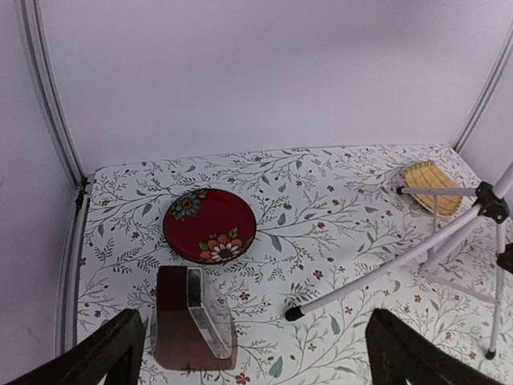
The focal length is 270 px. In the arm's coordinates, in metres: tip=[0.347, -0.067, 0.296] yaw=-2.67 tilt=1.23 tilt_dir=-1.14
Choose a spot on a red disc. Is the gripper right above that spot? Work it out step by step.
Red disc: pixel (209, 224)
Spot straight below the gripper: (229, 382)
Gap right in the picture ≈ -0.047 m
Gap up in the picture ≈ 0.258 m
Picture right, in the arm's axes = (cos(yaw), sin(yaw)) = (cos(-2.67), sin(-2.67)) = (-0.891, -0.454)
Picture up, in the arm's axes = (-sin(yaw), cos(yaw)) = (0.454, -0.891)
Move = gap right * picture right + gap up * picture up = -0.047 * (-0.891, -0.454) + 0.258 * (0.454, -0.891) = (0.159, -0.209) m
New position = tip + move = (0.347, -0.067) + (0.159, -0.209) = (0.506, -0.276) m
Distance to move = sqrt(0.159^2 + (-0.209)^2) = 0.263 m
Lined up (within 0.02 m)? 0.263 >= 0.02, so no
